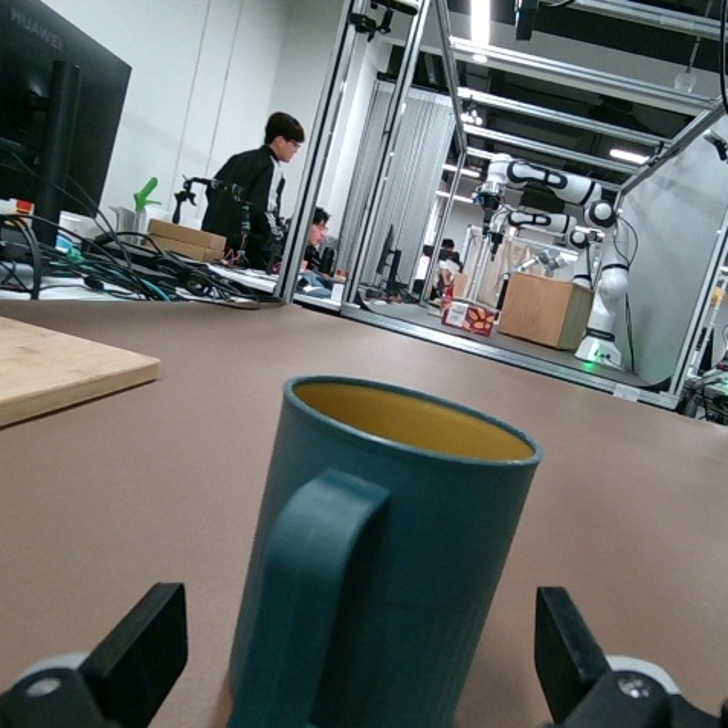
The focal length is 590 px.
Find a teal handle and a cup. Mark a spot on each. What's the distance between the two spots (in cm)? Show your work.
Teal handle: pixel (319, 527), depth ≈ 13.1 cm
Cup: pixel (392, 499), depth ≈ 14.0 cm
Difference across the image ≈ 1.7 cm
Depth difference = 14.0 − 13.1 = 0.9 cm
Distance = √(difference across the image² + depth difference²) = √(1.7² + 0.9²) = 1.9 cm
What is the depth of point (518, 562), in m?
0.326
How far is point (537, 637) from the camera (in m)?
0.145
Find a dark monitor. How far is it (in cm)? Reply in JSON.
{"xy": [17, 95], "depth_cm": 91.7}
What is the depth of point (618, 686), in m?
0.104
